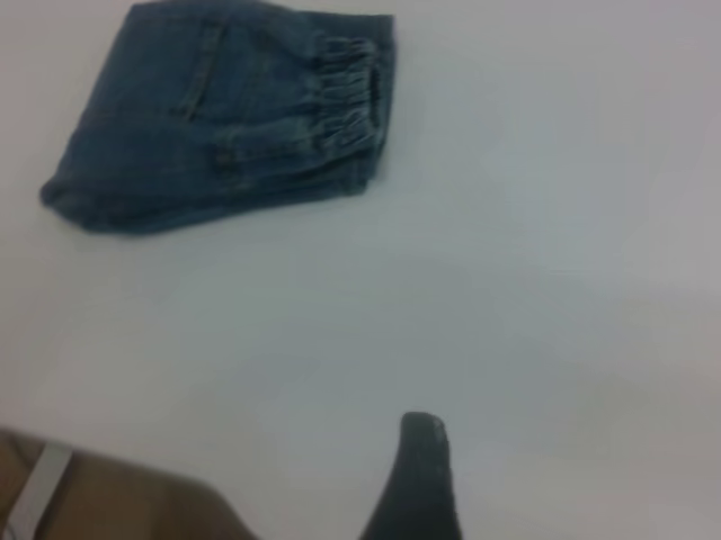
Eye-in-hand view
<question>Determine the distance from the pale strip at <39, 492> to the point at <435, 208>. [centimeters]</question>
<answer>~33.2 cm</answer>
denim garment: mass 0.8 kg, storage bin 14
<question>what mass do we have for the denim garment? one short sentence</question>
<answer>The denim garment's mass is listed as 0.8 kg.</answer>
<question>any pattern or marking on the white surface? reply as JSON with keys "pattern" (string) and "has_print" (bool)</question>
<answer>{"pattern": "plain", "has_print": false}</answer>
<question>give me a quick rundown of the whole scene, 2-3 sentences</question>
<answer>A folded blue denim garment with a gathered waistband lies on a plain white surface, toward the upper left. A dark gripper finger pokes in from the bottom edge. Past the surface's edge at the lower left there's a brown area with a pale strip.</answer>
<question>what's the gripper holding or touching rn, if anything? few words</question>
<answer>nothing visible</answer>
